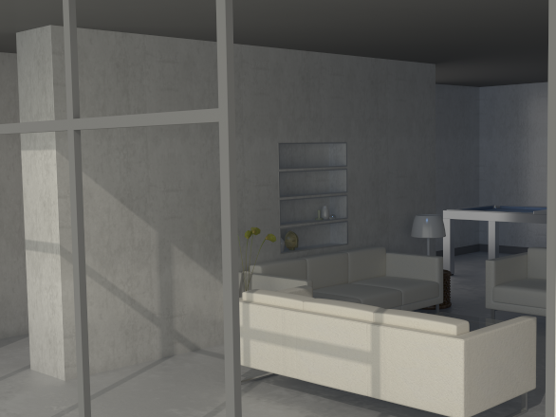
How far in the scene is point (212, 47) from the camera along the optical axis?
22.4 ft

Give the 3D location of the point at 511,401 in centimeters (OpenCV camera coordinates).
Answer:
(148, 122, 531)

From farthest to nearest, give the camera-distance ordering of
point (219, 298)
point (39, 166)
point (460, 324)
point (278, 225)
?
point (278, 225) > point (219, 298) > point (39, 166) > point (460, 324)

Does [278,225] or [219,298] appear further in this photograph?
[278,225]

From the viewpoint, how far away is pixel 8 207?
7370mm

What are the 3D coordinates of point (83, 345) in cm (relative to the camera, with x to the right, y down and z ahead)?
(-88, 62, 381)

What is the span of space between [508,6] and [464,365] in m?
2.37

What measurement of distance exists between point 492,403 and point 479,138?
8610 millimetres

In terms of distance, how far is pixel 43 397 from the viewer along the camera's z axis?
18.2 feet

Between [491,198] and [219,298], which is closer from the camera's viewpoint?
[219,298]

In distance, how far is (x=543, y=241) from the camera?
12200 millimetres

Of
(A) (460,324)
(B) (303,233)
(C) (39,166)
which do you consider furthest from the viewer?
(B) (303,233)

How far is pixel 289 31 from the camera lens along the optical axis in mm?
6361

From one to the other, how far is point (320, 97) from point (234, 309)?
4.94 m

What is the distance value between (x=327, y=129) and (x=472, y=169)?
542 centimetres

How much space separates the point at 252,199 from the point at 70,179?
3517 mm

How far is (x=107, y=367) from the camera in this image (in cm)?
622

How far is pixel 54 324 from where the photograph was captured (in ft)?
19.7

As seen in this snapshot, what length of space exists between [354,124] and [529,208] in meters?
3.71

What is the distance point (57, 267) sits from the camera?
19.5 feet

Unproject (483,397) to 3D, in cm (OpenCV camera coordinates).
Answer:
(113, 104, 462)

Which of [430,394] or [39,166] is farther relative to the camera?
[39,166]

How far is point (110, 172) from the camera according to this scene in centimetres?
618
